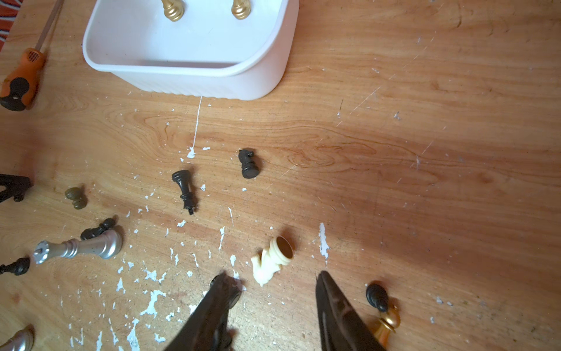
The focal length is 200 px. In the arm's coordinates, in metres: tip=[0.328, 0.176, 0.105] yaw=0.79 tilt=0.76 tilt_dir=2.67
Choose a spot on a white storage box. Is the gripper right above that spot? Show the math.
White storage box: at (212, 82)
Spot straight below the gripper: (303, 256)
Offset right in the image ≈ -0.074 m
Offset up in the image ≈ 0.147 m
Image right, in the arm's axes = (cos(yaw), sin(yaw)) = (cos(0.79), sin(0.79)) = (0.704, 0.710)
Image up, in the arm's axes = (-sin(yaw), cos(yaw)) = (-0.710, 0.704)
Move = offset right * image right + offset up * image up = -0.074 * (0.704, 0.710) + 0.147 * (-0.710, 0.704) = (-0.156, 0.051) m
New position = tip + move = (0.328, 0.176) + (-0.156, 0.051) = (0.172, 0.227) m
Distance to move = sqrt((-0.156)^2 + 0.051^2) = 0.164 m
Lined up (within 0.02 m)? 0.164 >= 0.02, so no
